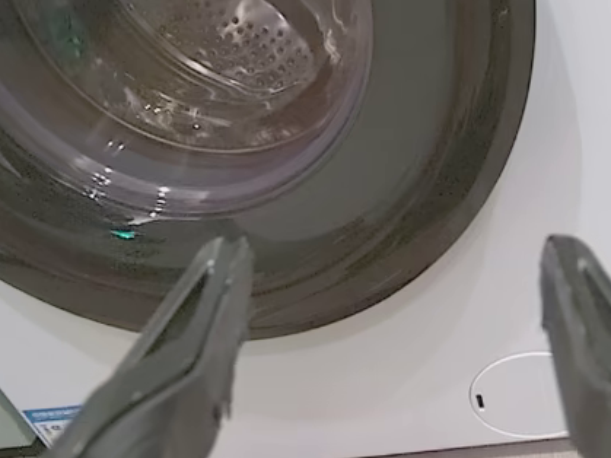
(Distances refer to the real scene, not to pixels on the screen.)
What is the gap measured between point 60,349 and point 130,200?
0.192 m

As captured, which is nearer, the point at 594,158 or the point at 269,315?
the point at 594,158

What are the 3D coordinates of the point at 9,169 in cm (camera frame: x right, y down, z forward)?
(-22.3, -4.6, 57.0)

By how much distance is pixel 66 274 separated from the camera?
23.50 inches

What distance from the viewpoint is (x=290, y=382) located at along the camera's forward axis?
0.672 m

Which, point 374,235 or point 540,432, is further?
point 540,432

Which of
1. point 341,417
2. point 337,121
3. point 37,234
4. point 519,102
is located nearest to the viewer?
point 519,102

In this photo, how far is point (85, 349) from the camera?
687mm

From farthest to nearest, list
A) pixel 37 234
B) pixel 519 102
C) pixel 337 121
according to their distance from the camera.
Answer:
1. pixel 37 234
2. pixel 337 121
3. pixel 519 102

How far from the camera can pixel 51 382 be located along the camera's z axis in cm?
72.6

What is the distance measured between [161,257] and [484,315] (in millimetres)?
261

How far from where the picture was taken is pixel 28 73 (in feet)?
1.803

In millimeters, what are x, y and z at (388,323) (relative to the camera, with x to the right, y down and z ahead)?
(69, 77, 605)

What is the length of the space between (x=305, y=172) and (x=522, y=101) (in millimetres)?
170

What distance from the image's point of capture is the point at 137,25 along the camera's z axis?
0.518 m

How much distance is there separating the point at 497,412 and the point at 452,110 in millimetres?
326

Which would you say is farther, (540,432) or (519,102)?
(540,432)

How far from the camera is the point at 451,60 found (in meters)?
0.427

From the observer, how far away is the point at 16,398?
2.472 ft

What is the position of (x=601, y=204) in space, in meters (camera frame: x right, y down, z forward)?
(0.215, -0.017, 0.506)

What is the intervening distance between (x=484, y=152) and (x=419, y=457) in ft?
1.296

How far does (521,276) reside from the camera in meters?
0.555

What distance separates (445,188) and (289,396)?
291 mm
